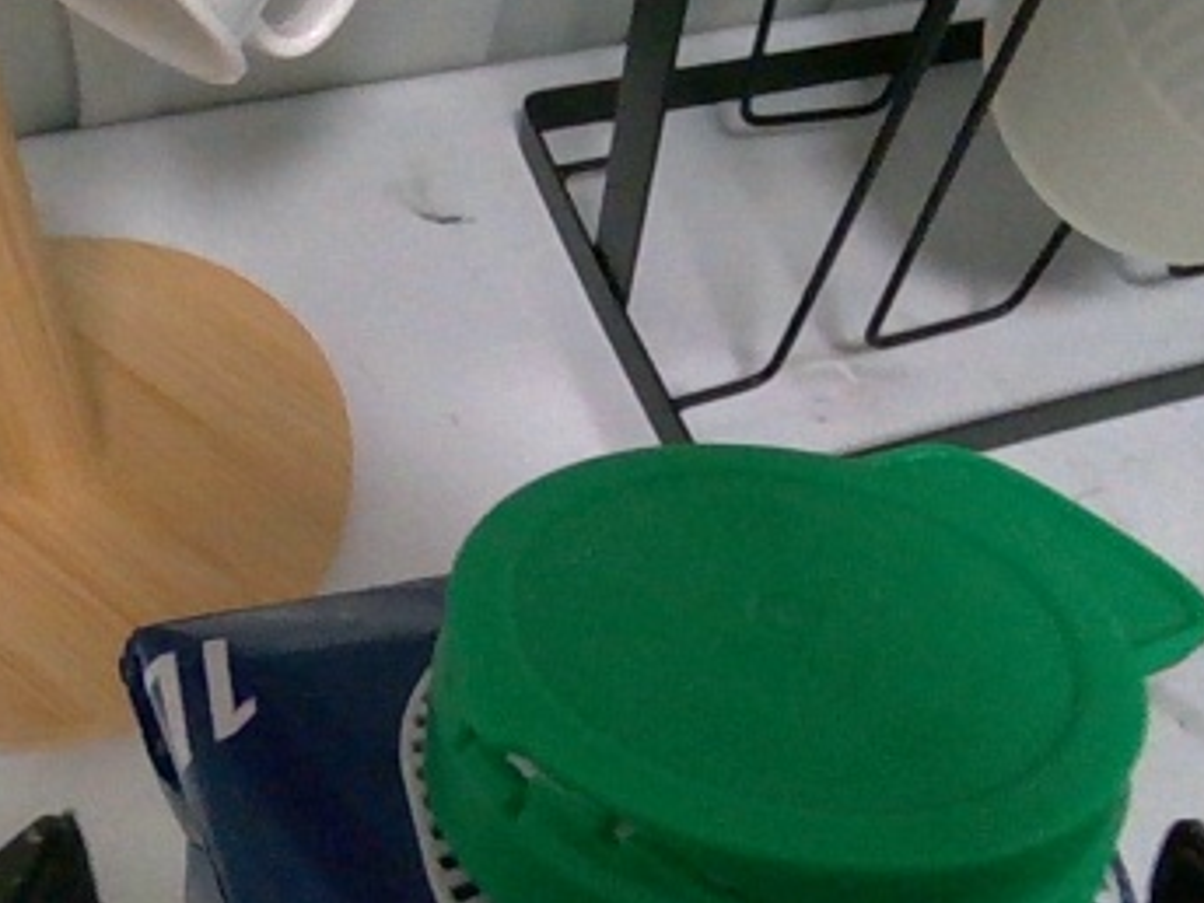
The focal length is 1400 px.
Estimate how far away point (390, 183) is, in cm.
35.1
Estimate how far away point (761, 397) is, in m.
0.32
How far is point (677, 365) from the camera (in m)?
0.32
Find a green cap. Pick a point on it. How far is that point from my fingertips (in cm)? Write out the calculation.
Where the fingertips would meet: pixel (587, 831), depth ≈ 10.2 cm
Green cap: pixel (799, 726), depth ≈ 6.0 cm
Forward = object depth - fingertip depth = 6.0 - 10.2 = -4.2 cm
Right of the fingertips ≈ 0.5 cm
Down from the fingertips ≈ -1.3 cm
Total distance = √(forward² + right² + down²) = √((-4.2)² + 0.5² + (-1.3)²) = 4.4 cm
